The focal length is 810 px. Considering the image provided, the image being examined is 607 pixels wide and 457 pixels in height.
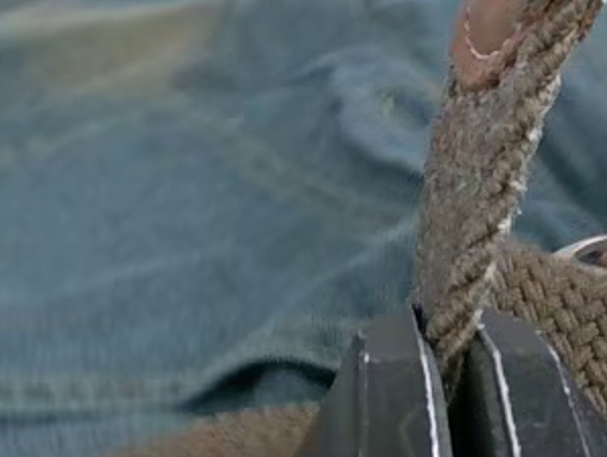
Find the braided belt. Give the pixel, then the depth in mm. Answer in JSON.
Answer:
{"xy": [538, 60], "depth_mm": 71}

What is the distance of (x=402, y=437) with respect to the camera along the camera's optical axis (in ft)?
0.22

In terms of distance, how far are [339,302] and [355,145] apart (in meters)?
0.09

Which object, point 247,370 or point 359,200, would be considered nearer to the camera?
point 247,370

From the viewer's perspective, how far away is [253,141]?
11.90 inches

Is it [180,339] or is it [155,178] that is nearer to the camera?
[180,339]

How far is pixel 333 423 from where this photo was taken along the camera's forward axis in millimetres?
71

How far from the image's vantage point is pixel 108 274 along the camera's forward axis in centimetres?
24.1

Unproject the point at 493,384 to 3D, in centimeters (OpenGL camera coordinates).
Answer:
(1.8, -1.4, -7.2)

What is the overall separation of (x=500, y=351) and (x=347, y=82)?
26.7cm

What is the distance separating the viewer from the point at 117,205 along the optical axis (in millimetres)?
274

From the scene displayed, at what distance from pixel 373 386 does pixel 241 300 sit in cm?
15.4

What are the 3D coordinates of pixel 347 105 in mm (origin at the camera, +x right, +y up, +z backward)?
(18, 48, -320)

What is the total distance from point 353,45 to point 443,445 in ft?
1.03

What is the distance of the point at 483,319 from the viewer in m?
0.08

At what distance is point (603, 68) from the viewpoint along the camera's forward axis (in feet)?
1.08

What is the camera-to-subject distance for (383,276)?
223 mm

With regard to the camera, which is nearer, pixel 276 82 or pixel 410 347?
pixel 410 347
